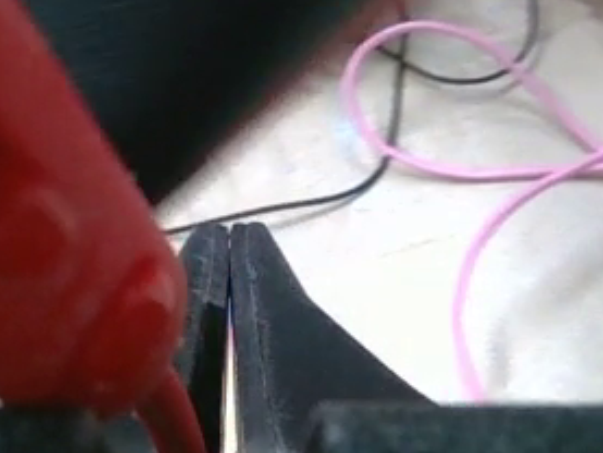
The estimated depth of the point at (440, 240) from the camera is 38.8 centimeters.
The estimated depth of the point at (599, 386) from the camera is 34.1 centimeters.
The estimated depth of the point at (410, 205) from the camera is 40.0 centimeters.
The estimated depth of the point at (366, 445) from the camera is 3.5 centimeters.
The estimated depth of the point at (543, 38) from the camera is 41.7 centimeters.
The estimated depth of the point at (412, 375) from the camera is 36.7 centimeters.
